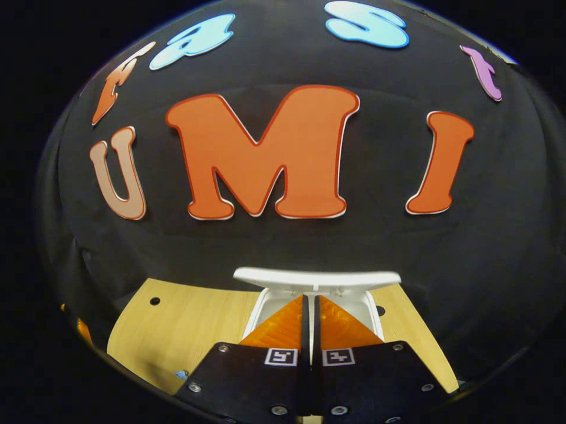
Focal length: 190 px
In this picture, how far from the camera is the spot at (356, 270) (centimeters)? 49.3
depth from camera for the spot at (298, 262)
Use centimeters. 46.9
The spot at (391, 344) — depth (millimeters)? 56
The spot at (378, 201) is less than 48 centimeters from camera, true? yep
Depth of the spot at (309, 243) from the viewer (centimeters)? 42.7
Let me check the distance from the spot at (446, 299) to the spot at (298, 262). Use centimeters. 59.6
